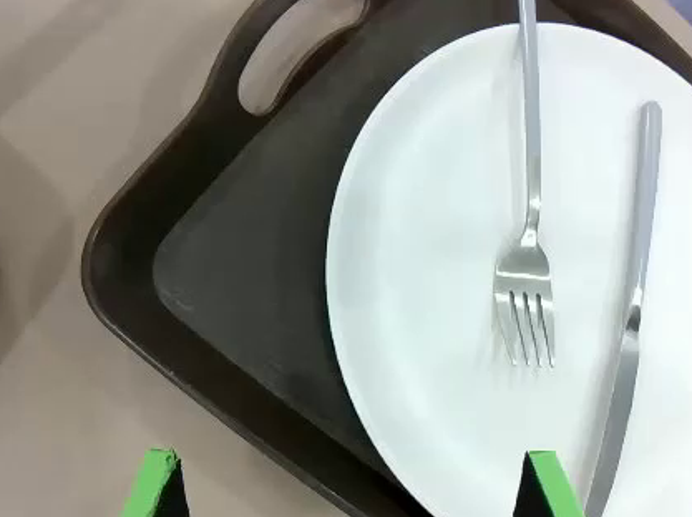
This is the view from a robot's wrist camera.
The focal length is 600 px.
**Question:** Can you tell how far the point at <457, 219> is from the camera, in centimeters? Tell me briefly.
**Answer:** It's roughly 25.4cm from the lens.

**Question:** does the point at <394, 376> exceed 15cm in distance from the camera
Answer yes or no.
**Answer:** Yes.

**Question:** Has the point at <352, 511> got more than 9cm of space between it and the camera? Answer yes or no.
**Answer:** Yes.

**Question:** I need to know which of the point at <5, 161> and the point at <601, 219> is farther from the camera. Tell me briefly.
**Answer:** The point at <601, 219>.

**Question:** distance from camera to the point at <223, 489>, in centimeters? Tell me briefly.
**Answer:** Depth: 22.4cm.

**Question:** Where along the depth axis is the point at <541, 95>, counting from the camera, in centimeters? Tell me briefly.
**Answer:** That's 27.1cm.

